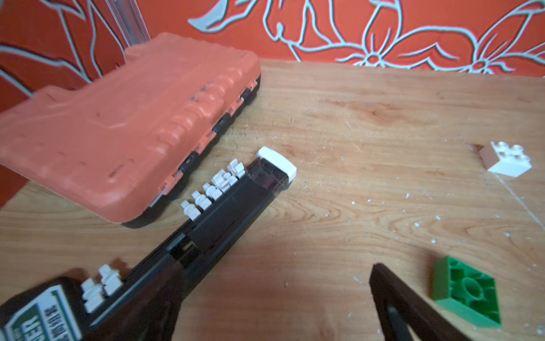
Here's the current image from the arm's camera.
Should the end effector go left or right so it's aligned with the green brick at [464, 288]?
right
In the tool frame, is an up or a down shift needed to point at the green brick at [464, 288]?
down
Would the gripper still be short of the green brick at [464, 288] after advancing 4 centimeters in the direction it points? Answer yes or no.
no
